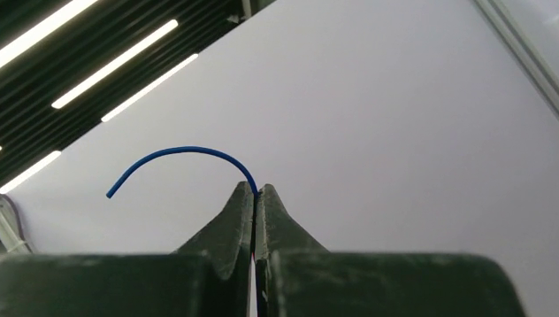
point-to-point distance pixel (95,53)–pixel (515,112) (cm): 283
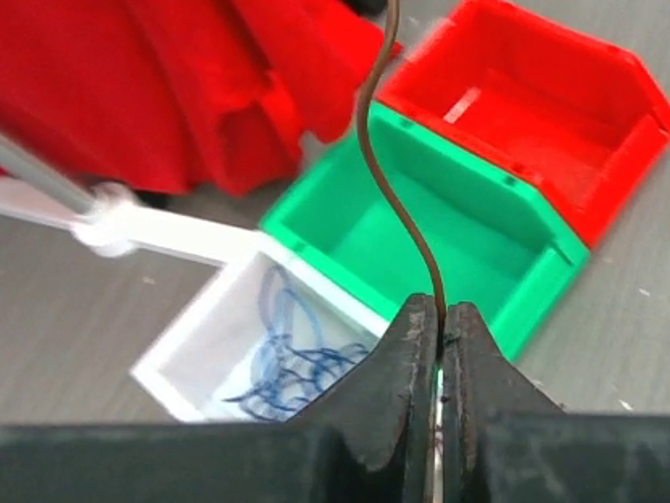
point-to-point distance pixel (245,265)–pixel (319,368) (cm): 9
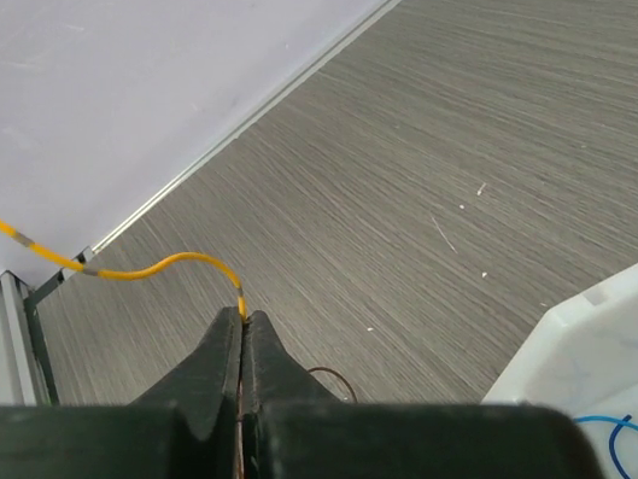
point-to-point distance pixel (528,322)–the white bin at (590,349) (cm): 8
